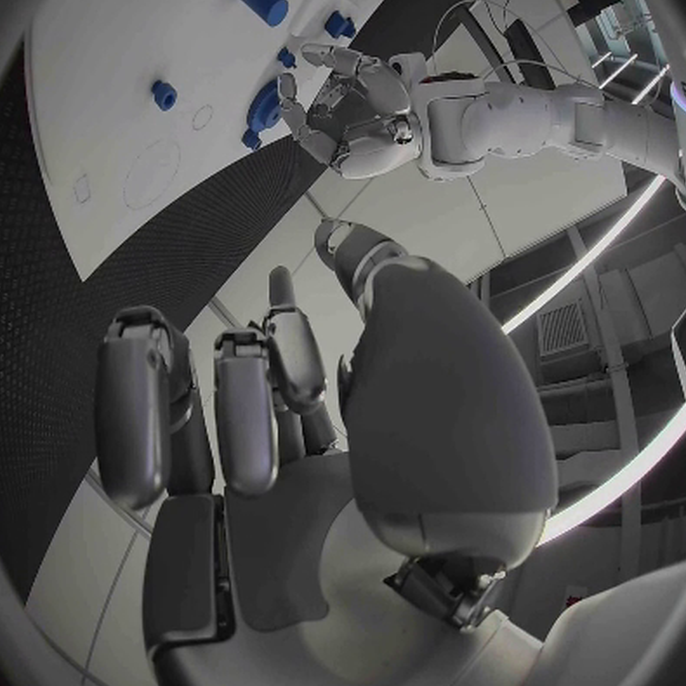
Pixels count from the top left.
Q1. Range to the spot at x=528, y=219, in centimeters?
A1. 106 centimeters.

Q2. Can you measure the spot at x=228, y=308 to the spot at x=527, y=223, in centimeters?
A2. 187 centimeters.

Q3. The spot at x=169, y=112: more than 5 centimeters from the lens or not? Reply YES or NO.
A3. YES.

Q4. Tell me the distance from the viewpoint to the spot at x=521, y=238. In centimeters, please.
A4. 110 centimeters.

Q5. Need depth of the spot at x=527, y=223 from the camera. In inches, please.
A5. 42 inches.

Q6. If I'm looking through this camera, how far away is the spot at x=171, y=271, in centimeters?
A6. 37 centimeters.

